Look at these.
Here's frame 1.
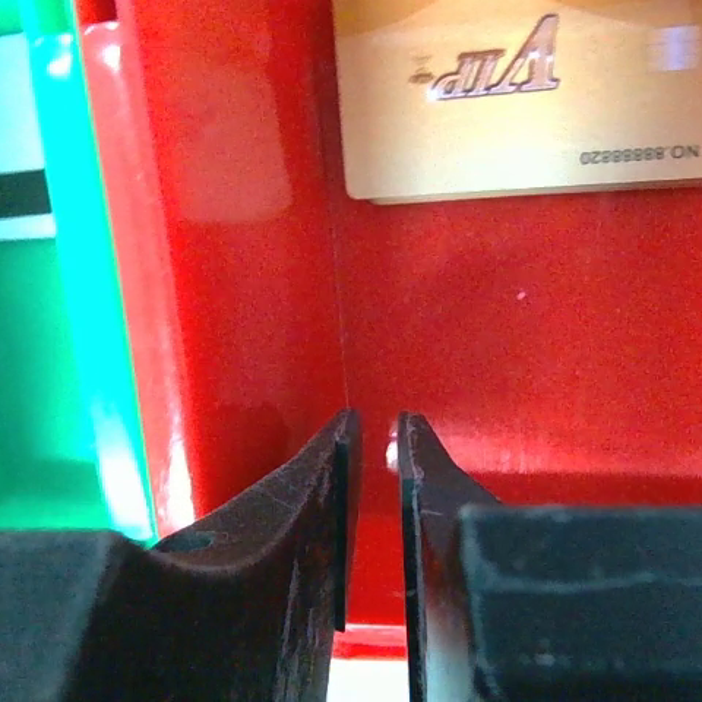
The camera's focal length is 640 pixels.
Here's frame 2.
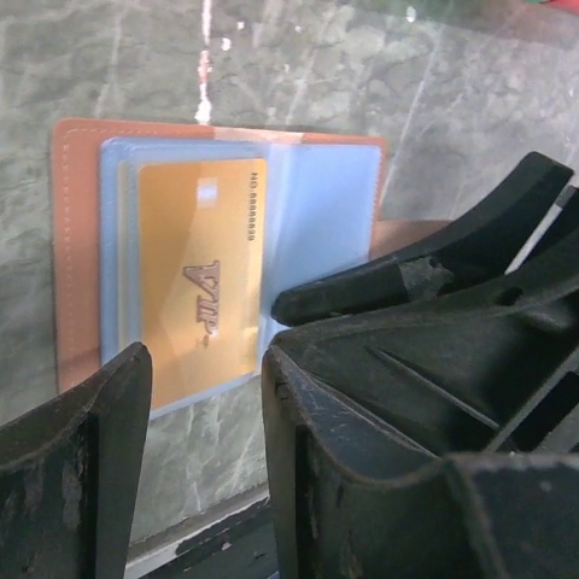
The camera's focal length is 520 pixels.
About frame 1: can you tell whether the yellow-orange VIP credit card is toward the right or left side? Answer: Right.
